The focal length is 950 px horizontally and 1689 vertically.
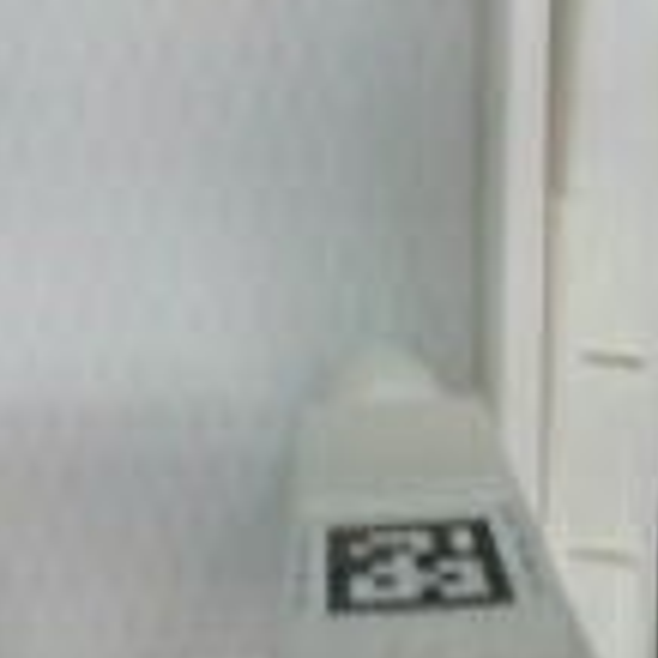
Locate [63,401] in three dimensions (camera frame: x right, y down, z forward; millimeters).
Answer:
(-52, 8, 189)

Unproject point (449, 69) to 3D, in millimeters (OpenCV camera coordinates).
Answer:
(24, -28, 186)

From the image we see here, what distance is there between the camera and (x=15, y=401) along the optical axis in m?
0.189

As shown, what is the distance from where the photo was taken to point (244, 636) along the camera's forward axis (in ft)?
0.635

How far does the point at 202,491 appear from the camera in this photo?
7.52 inches

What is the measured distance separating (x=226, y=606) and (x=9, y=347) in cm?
5.0

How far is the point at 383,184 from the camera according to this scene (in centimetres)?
18.7

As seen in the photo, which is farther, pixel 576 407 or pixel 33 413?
pixel 33 413

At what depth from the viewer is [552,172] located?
0.546ft

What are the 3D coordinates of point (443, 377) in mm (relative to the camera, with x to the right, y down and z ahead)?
(23, 5, 190)

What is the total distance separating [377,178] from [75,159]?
57 mm

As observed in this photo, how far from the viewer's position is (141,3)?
7.24 inches

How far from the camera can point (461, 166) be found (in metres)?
0.187

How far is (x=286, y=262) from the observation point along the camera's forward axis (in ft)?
0.617

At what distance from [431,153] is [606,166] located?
0.037 meters

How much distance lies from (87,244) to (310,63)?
47 mm

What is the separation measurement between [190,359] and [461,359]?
0.177 ft

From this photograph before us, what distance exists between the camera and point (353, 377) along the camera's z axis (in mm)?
187

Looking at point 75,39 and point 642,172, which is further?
point 75,39

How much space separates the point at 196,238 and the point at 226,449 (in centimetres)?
2.4

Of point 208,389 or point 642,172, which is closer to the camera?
point 642,172
